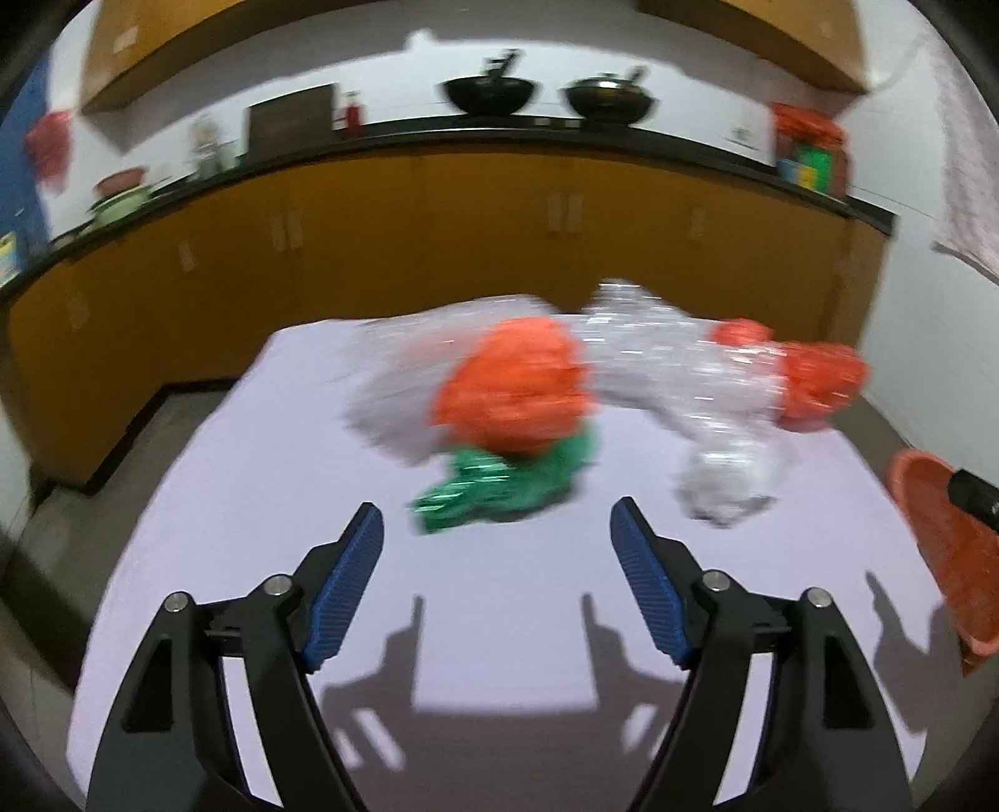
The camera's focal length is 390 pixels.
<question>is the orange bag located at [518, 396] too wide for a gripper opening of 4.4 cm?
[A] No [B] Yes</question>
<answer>[B] Yes</answer>
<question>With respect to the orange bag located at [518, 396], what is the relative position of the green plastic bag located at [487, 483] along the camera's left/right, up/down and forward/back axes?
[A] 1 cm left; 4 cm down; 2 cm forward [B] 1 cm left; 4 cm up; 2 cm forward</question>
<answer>[A] 1 cm left; 4 cm down; 2 cm forward</answer>
